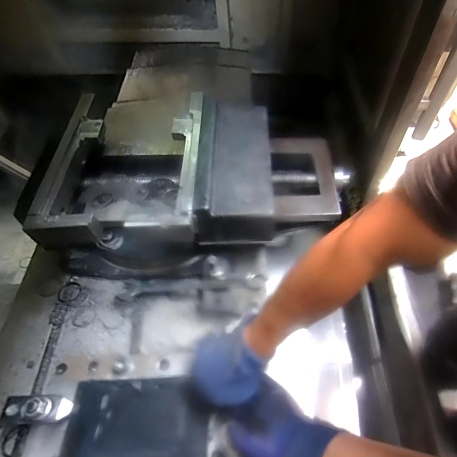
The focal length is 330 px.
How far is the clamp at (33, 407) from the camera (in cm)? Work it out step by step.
Endpoints: (3, 409), (72, 408)
Real size ≈ 9.9 cm
Size in pixels = √((72 - 3)² + (409 - 408)²) = 69 px
Depth = focal length × real size / size in pixels = 330 × 9.9 / 69 = 47.3 cm
